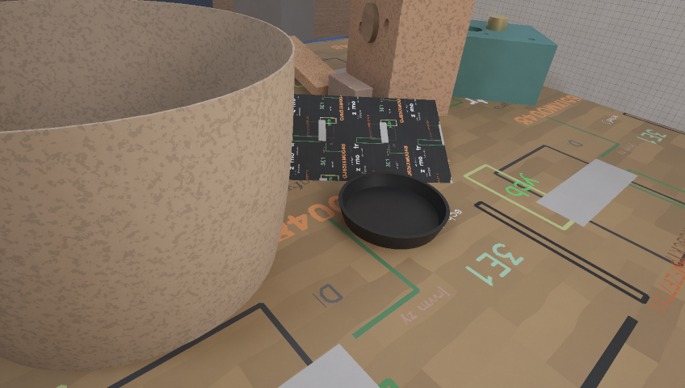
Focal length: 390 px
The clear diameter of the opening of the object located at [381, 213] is 7.3 centimetres.
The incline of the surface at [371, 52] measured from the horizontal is 90°.
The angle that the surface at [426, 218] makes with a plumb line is 90°.
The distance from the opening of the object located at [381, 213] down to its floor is 1.0 centimetres.
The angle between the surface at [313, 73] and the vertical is 79°.
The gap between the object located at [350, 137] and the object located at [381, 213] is 0.9 centimetres.
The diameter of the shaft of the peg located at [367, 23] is 4.0 centimetres.
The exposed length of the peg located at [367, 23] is 0.6 centimetres.
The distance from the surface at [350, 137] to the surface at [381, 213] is 8.9 centimetres.
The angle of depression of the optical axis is 35°.
